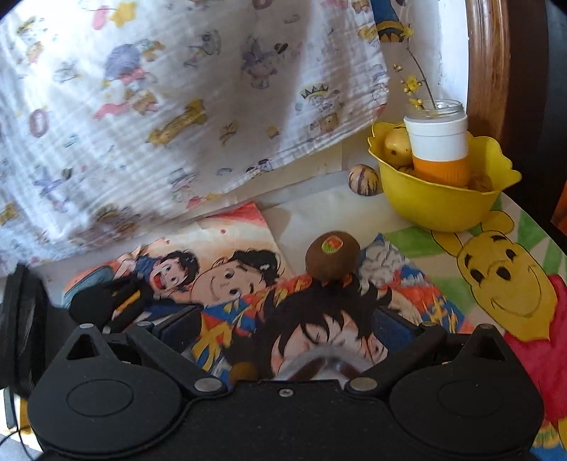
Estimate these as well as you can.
Based on this photo, what's the distance between point <118, 183> and point <112, 207>?
A: 51mm
B: 35mm
B
Need depth of point <211, 198> from the camera.
A: 347mm
B: 161mm
A
How far apart are point <211, 198> and point <108, 262> in real space, point to point?
A: 116mm
B: 218mm
C: 33mm
D: 62mm
B
